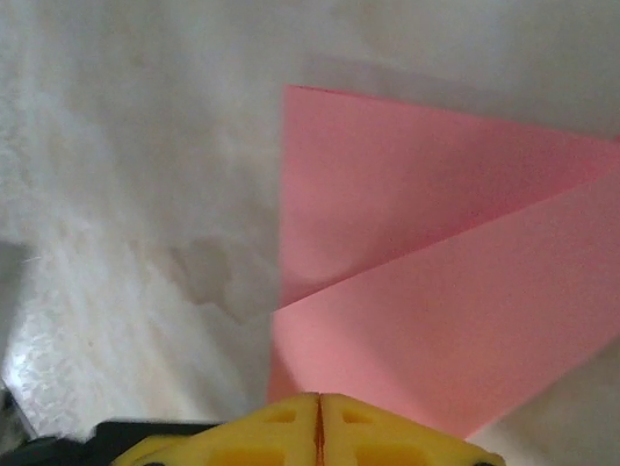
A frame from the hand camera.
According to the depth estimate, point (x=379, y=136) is 3.8 inches from the camera.
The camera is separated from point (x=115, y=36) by 6.7 inches.
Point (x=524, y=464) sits 3.5 inches from the camera.
